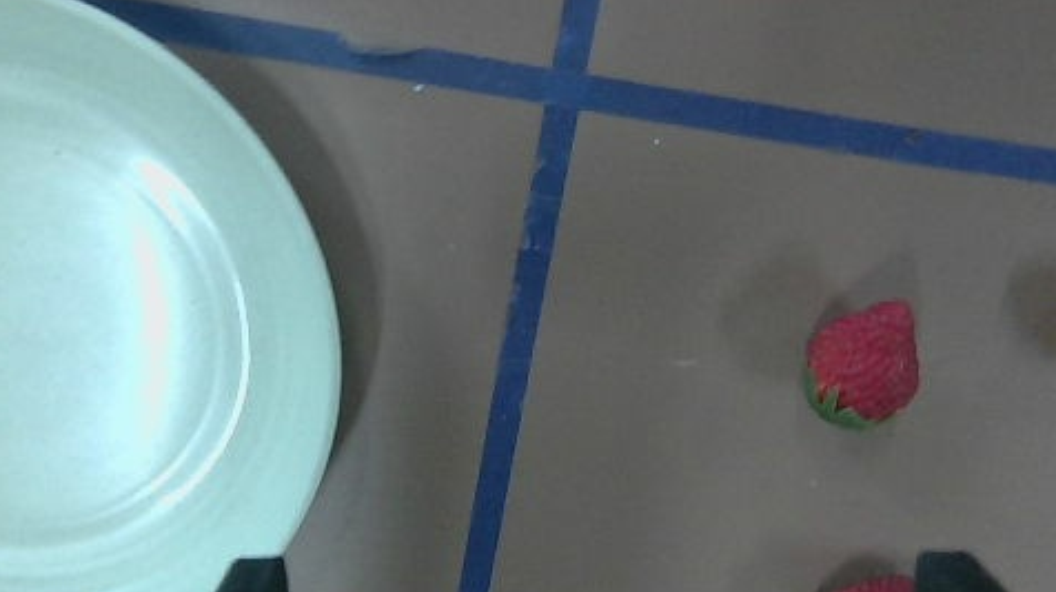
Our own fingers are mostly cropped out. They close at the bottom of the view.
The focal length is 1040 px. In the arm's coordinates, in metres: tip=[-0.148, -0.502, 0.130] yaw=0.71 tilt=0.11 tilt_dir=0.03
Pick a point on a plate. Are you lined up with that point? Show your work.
Plate: pixel (69, 322)
Going straight down, the gripper lands at: (531, 325)
Error right in the image ≈ -0.130 m
Error up in the image ≈ 0.006 m
Image right, in the arm's axes = (cos(yaw), sin(yaw)) = (cos(0.71), sin(0.71)) = (0.758, 0.652)
Image up, in the arm's axes = (-sin(yaw), cos(yaw)) = (-0.652, 0.758)
Move = error right × image right + error up × image up = -0.130 × (0.758, 0.652) + 0.006 × (-0.652, 0.758) = (-0.102, -0.080) m
Goal = tip + move = (-0.148, -0.502) + (-0.102, -0.080) = (-0.250, -0.582) m
Distance to move = √((-0.102)² + (-0.080)²) = 0.130 m
Lined up (within 0.02 m)? 0.130 ≥ 0.02, so no
